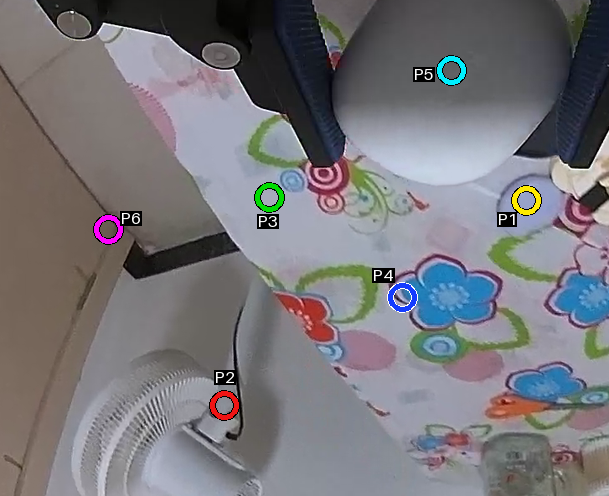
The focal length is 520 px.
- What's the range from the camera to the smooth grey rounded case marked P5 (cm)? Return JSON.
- {"result_cm": 9.8}
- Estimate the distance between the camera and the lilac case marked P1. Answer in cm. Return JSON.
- {"result_cm": 28.3}
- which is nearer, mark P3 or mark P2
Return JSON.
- {"result": "mark P3"}
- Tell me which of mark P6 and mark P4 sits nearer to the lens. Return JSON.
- {"result": "mark P4"}
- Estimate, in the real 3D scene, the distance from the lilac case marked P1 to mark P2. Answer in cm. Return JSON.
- {"result_cm": 58.6}
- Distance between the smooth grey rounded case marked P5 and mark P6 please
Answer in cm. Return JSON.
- {"result_cm": 144.0}
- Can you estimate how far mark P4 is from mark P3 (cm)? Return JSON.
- {"result_cm": 12.7}
